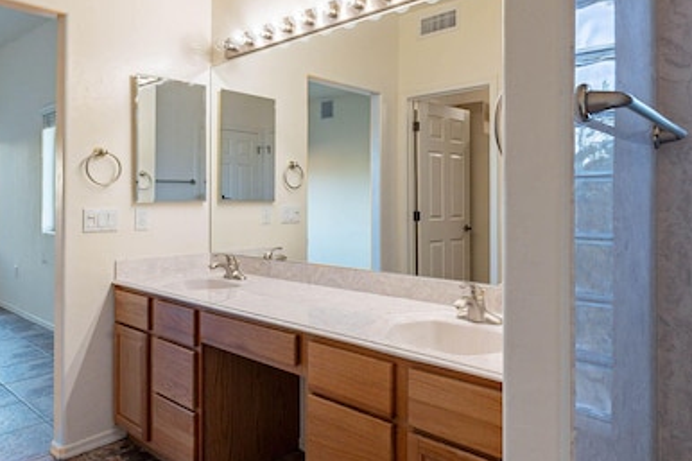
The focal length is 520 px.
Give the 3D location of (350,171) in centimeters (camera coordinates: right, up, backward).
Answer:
(2, 27, -230)

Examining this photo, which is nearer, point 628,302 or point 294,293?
point 628,302

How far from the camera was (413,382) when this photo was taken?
1415 millimetres

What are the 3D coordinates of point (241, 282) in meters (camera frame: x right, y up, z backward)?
(-0.52, -0.25, -2.64)

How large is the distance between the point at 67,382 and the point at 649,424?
2.38 m

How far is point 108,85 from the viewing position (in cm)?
254

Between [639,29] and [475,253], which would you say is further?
[475,253]

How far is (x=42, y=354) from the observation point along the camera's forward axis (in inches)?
157

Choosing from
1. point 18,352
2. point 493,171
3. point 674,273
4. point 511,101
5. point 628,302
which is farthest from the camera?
point 18,352

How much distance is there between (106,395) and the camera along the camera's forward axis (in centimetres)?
266

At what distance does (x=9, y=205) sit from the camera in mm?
5324

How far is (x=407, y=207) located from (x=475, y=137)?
39 centimetres

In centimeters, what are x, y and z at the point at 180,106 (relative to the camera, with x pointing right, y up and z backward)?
(-89, 67, -279)

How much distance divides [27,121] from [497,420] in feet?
16.8

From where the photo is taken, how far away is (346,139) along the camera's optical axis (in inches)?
90.3

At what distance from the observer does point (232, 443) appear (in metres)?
2.27

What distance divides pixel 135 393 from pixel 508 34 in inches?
93.0

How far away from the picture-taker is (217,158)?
2888mm

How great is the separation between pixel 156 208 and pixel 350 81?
124cm

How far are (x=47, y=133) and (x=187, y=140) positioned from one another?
8.44 ft

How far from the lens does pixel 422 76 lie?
1.98 m

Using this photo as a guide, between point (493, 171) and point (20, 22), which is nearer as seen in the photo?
point (493, 171)

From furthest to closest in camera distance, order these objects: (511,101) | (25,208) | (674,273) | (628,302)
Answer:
(25,208), (674,273), (628,302), (511,101)
